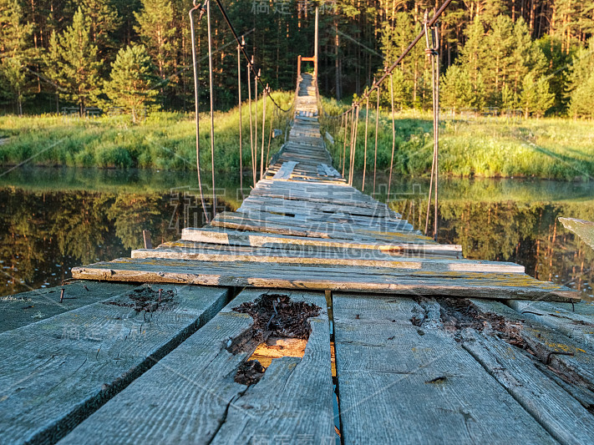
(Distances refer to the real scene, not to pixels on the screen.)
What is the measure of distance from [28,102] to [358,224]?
2840 cm

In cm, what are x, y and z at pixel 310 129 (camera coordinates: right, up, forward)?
(35, 245, 1200)

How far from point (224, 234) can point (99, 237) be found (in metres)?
5.49

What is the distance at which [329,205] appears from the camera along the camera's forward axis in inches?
164

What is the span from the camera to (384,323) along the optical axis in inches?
50.2

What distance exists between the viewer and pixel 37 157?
48.8 ft

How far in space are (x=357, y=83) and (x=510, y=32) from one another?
9280 millimetres

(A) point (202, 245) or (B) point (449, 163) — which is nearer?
(A) point (202, 245)

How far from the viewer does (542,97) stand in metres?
23.2

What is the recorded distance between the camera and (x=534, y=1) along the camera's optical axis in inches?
1322

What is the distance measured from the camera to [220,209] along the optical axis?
9599mm

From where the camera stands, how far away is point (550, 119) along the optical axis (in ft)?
72.2

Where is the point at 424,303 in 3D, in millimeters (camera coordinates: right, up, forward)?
(422, -267, 1501)

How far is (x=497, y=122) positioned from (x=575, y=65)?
10.2 metres

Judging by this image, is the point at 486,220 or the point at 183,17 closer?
the point at 486,220

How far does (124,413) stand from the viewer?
731mm

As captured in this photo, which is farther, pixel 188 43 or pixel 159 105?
pixel 188 43

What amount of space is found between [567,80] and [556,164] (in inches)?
662

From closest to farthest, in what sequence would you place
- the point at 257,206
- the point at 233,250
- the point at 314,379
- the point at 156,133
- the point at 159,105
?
the point at 314,379
the point at 233,250
the point at 257,206
the point at 156,133
the point at 159,105

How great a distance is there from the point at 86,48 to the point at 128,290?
2582cm

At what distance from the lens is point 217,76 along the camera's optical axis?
26.5m

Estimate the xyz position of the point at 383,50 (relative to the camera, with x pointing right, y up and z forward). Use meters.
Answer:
(5.24, 10.48, 27.69)

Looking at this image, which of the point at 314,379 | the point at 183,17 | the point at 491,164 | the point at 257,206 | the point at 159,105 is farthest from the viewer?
the point at 183,17
